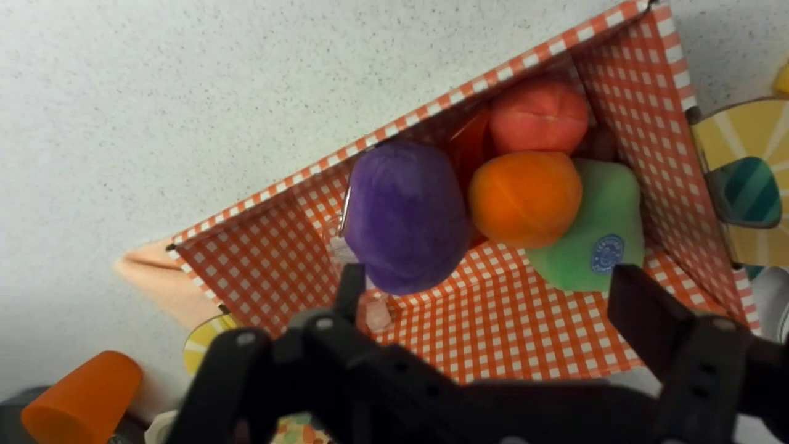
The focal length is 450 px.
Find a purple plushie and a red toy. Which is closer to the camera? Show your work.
Purple plushie: pixel (407, 215), depth ≈ 20.1 cm
Red toy: pixel (540, 118), depth ≈ 22.5 cm
Depths: 20.1 < 22.5
Answer: purple plushie
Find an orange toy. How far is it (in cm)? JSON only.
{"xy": [526, 198], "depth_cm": 21.6}
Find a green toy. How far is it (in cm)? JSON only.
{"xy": [585, 227], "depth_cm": 25.3}
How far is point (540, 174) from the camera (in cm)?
21.7
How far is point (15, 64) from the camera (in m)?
0.33
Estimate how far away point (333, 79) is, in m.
0.30
